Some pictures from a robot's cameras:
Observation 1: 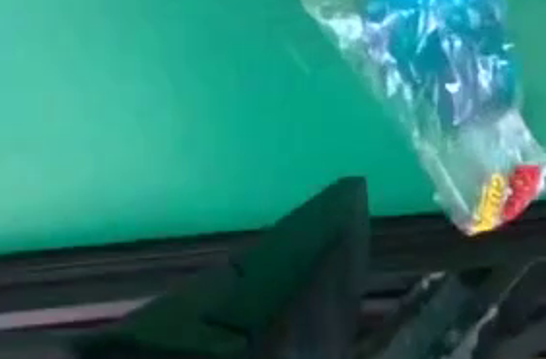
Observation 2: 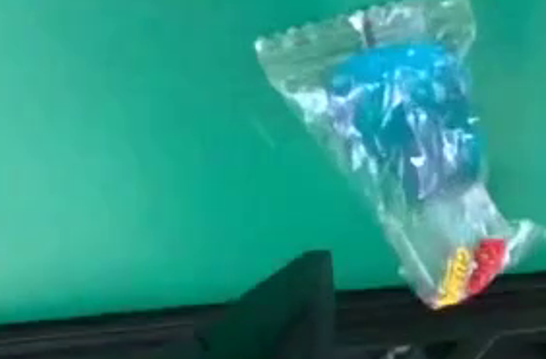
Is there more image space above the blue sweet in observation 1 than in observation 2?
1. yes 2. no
2
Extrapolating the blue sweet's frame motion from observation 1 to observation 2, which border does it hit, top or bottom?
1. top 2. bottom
2
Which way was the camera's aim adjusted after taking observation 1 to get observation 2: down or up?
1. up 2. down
1
